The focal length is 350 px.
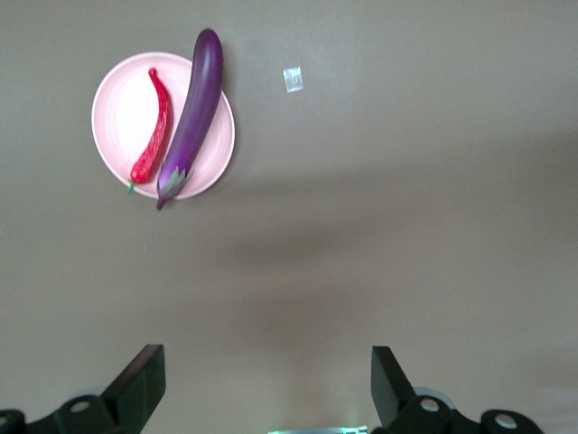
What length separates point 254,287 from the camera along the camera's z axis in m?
0.591

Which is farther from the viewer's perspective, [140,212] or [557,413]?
[557,413]

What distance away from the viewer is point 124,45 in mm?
482

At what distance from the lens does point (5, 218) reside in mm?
549

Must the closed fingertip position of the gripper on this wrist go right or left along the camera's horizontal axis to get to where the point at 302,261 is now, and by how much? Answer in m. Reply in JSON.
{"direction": "right", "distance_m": 0.027}

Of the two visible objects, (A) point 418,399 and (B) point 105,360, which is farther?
(B) point 105,360

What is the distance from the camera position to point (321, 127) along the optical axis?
0.517 meters

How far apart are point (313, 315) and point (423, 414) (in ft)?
1.706

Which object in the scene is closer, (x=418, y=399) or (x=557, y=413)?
(x=418, y=399)

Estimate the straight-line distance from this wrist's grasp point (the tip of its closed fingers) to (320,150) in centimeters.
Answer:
40.4

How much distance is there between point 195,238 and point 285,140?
21.2cm

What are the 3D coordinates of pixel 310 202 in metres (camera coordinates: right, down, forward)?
(0.029, -0.028, 0.551)

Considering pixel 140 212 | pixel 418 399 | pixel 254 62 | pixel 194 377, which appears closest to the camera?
pixel 418 399

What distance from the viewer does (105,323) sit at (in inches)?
23.89

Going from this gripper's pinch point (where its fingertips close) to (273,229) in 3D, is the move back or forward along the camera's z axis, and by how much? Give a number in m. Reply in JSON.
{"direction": "forward", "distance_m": 0.398}

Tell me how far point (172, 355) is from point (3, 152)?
1.384 feet

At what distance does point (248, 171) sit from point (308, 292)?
0.744 ft

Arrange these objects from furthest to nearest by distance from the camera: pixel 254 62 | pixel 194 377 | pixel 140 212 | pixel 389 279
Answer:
pixel 194 377 > pixel 389 279 > pixel 140 212 > pixel 254 62

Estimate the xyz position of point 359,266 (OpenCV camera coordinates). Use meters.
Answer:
(0.113, 0.075, 0.584)

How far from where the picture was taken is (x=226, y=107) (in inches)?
19.38

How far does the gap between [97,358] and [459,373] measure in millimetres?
666

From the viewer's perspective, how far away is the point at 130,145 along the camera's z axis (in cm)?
51.2

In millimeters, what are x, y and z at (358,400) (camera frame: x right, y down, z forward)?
(128, 342, 664)

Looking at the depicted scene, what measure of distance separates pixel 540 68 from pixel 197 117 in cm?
48.7

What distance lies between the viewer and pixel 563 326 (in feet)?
2.048

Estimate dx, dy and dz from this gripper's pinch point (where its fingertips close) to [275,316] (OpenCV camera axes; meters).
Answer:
(-0.019, 0.103, 0.444)

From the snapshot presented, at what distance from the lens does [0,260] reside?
1.869 ft
